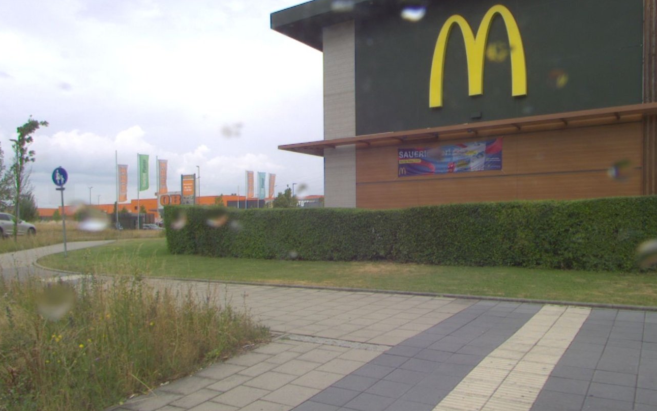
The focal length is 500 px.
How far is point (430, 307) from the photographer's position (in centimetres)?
675

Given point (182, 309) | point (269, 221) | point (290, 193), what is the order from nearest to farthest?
point (182, 309), point (269, 221), point (290, 193)

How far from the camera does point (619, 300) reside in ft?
21.7

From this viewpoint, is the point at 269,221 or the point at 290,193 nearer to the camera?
the point at 269,221

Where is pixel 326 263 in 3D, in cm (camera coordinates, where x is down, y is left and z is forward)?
(144, 4, 1283)

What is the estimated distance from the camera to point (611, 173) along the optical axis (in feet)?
48.3

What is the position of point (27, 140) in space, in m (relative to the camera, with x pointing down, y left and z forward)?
(-3.00, 14.59, 25.17)

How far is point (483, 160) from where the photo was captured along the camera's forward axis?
17.0 meters

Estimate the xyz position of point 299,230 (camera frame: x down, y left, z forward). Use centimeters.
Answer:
(69, 78, 1388)

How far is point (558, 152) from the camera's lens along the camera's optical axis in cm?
1563

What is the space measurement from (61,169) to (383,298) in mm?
13661

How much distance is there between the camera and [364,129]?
19.9 m

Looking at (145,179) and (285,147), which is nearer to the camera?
(285,147)

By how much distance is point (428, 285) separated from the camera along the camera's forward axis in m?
8.54

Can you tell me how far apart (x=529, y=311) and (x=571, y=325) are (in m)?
0.78

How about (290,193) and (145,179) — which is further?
(145,179)

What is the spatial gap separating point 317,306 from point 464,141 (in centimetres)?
1190

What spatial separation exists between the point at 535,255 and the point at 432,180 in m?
8.18

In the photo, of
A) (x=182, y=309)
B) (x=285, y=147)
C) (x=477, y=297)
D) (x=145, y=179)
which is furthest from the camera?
(x=145, y=179)

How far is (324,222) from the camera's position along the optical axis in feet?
43.9

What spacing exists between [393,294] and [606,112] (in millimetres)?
9953

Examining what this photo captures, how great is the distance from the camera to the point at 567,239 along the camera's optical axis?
9.82 metres

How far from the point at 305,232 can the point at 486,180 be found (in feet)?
22.9
